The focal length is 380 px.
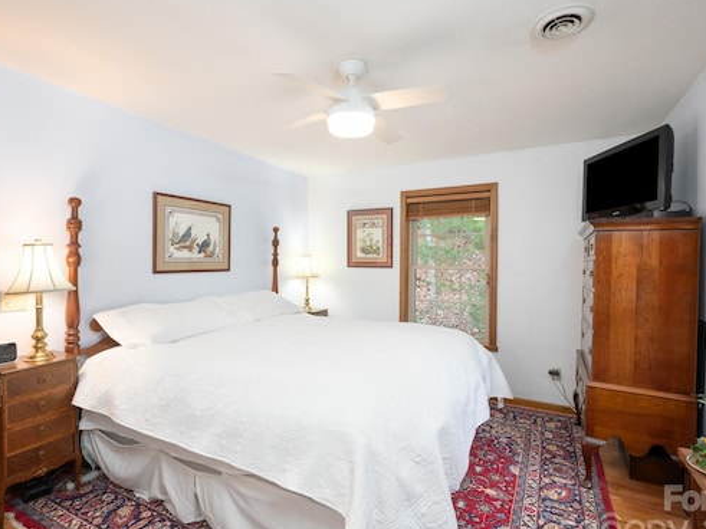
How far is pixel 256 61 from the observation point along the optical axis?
200cm

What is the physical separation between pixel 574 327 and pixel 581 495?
160 cm

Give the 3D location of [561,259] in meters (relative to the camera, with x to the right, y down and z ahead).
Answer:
(1.91, -0.05, 3.45)

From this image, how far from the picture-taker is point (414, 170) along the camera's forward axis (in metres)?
4.11

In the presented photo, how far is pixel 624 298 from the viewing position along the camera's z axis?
214 centimetres

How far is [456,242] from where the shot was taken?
13.3 ft

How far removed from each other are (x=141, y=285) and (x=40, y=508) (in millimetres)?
1443

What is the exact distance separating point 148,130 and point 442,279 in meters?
3.08

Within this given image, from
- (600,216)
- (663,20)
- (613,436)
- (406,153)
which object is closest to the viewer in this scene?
(663,20)

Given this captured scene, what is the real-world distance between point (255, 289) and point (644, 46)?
11.5ft

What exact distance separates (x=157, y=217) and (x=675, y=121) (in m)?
3.84

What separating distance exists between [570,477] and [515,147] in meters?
2.69

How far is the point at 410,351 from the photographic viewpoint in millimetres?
2216

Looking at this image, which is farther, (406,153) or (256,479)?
(406,153)

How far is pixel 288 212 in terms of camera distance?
14.6 ft

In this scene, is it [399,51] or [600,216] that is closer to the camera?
[399,51]

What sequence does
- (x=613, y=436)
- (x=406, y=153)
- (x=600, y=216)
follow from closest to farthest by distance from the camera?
1. (x=613, y=436)
2. (x=600, y=216)
3. (x=406, y=153)

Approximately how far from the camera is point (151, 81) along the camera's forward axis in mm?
2269

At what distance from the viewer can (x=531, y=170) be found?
3558mm

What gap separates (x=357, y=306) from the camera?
4.47 m

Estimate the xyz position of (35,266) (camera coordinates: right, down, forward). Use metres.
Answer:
(-1.74, 0.01, 2.06)

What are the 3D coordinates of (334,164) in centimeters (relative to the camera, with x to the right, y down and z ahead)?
(-21, -110, 416)

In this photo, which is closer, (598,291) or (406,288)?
(598,291)
